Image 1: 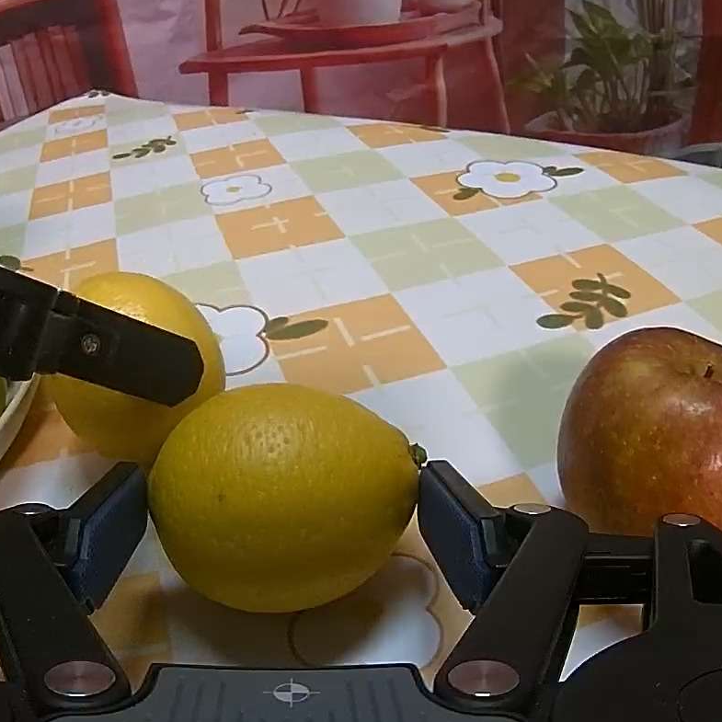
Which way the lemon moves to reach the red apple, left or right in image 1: right.
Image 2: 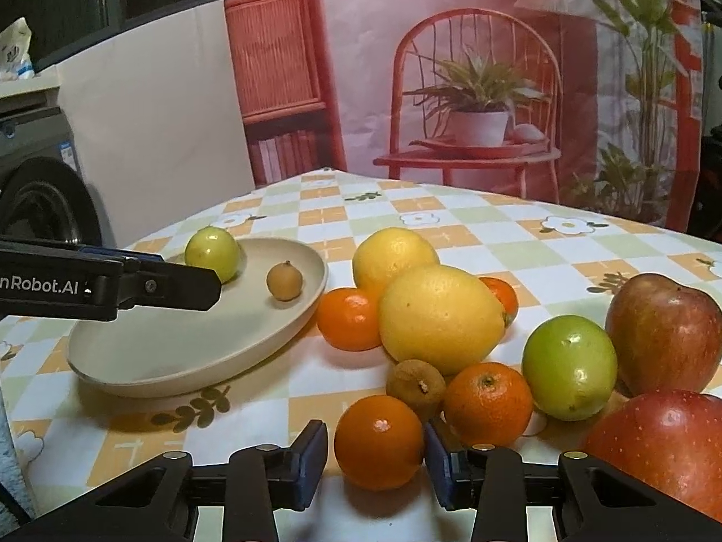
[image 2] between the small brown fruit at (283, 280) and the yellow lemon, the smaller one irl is the small brown fruit.
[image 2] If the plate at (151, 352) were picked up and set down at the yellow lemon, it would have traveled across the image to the right.
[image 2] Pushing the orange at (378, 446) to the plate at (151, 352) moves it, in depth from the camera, farther
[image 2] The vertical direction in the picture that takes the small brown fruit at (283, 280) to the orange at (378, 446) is down.
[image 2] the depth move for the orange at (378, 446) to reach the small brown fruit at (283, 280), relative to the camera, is farther
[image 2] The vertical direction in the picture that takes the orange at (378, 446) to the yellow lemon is up.
